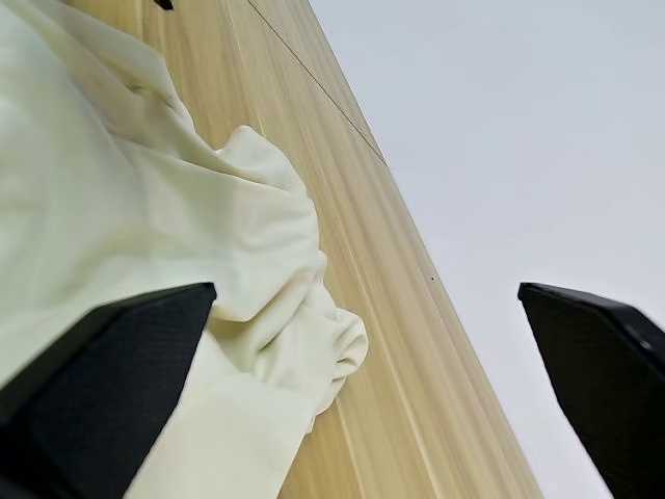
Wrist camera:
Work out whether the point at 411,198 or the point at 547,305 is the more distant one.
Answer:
the point at 411,198
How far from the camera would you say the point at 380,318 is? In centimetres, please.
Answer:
36.9 cm
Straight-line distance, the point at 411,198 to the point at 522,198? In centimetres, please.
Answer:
21.2 cm
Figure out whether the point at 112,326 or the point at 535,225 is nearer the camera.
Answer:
the point at 112,326
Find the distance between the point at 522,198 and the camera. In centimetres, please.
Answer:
60.4 cm
